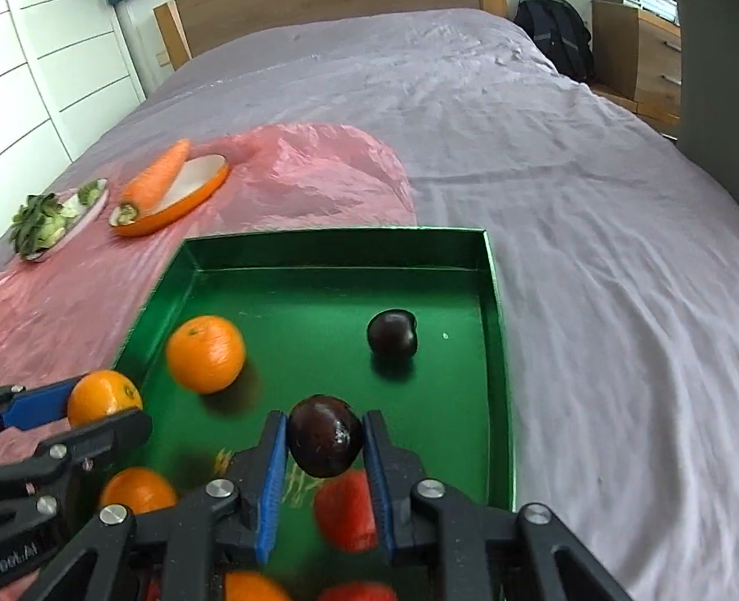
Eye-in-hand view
Prompt: What's the range from the camera to the loose orange seen at column 206, row 353, in inches?
Response: 6.7 inches

Prompt: Could you estimate how far the purple cover seen at column 596, row 218 is from the camera, in inches?
Response: 10.4 inches

Prompt: Is the dark plum seen at column 324, row 442 nearer to the point the photo was taken from than point column 375, row 49? True or false?
Response: true

Prompt: Say whether point column 121, row 411 is located less than 8 inches from the camera that shot this. True or false?
Response: true

Prompt: What's the distance to point column 379, row 419 from the camera position, in inches?
Response: 4.1 inches

Prompt: Looking at this photo, what's the depth of point column 501, row 499, in inches?
Response: 4.8 inches

Prompt: which one closer to camera, point column 82, row 227 or point column 620, row 439?
Response: point column 620, row 439

